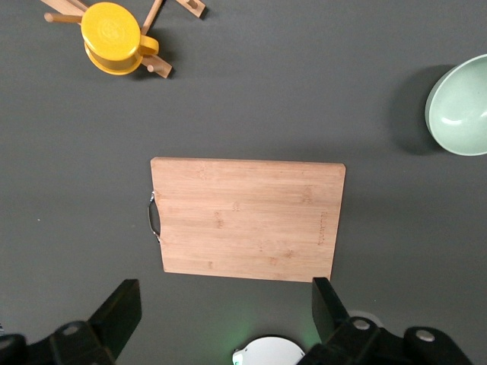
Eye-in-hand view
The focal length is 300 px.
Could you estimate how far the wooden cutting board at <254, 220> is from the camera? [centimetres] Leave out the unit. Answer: 53.2
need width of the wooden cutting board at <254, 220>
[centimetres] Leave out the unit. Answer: 32.3
